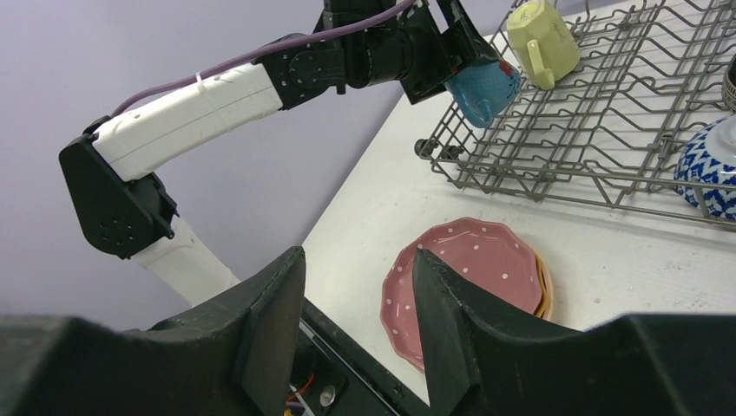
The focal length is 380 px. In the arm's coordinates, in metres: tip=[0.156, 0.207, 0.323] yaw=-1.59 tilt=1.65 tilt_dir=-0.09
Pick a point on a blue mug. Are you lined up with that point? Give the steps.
Blue mug: pixel (482, 87)
Going straight down, the gripper lands: below the picture
Error right in the picture ≈ 0.045 m
Error up in the picture ≈ 0.362 m
Picture right, in the arm's axes = (cos(yaw), sin(yaw)) = (cos(-1.59), sin(-1.59)) = (-0.019, -1.000)
Picture up, in the arm's axes = (-sin(yaw), cos(yaw)) = (1.000, -0.019)
Move = error right · picture right + error up · picture up = 0.045 · (-0.019, -1.000) + 0.362 · (1.000, -0.019) = (0.361, -0.052) m
Goal = tip + move = (0.156, 0.207) + (0.361, -0.052) = (0.517, 0.155) m
Length of the move = √(0.361² + (-0.052)²) = 0.365 m
Lined up (within 0.02 m)? 0.365 ≥ 0.02, so no
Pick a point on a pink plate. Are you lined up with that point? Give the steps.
Pink plate: pixel (479, 247)
Going straight down, the gripper lands: below the picture
Error right in the picture ≈ -0.052 m
Error up in the picture ≈ 0.209 m
Picture right, in the arm's axes = (cos(yaw), sin(yaw)) = (cos(-1.59), sin(-1.59)) = (-0.019, -1.000)
Picture up, in the arm's axes = (-sin(yaw), cos(yaw)) = (1.000, -0.019)
Move = error right · picture right + error up · picture up = -0.052 · (-0.019, -1.000) + 0.209 · (1.000, -0.019) = (0.210, 0.048) m
Goal = tip + move = (0.156, 0.207) + (0.210, 0.048) = (0.366, 0.255) m
Length of the move = √(0.210² + 0.048²) = 0.215 m
Lined up (within 0.02 m)? 0.215 ≥ 0.02, so no
